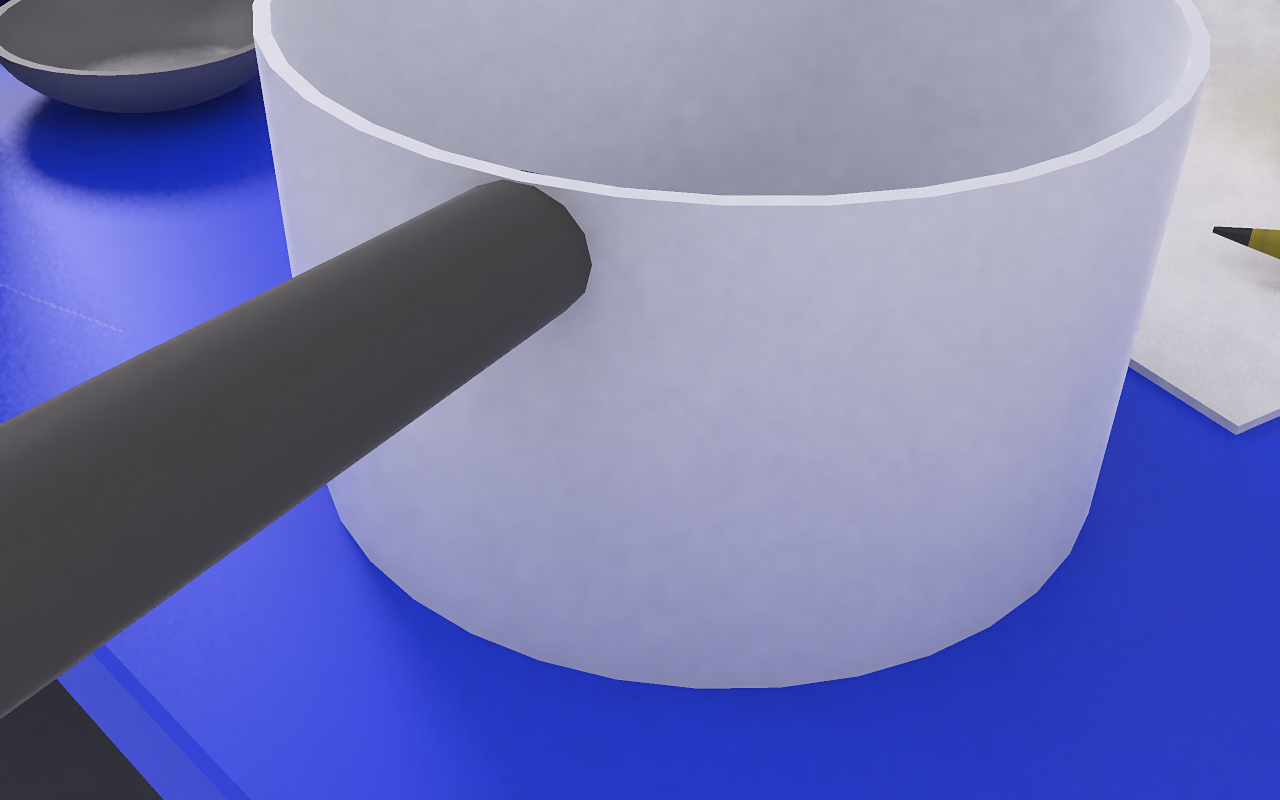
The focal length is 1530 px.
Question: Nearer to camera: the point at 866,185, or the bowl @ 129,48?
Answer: point at 866,185

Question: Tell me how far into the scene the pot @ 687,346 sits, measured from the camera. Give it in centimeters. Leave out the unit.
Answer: 22.4

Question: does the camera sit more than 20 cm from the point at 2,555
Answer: No.

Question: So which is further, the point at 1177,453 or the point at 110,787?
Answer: point at 110,787

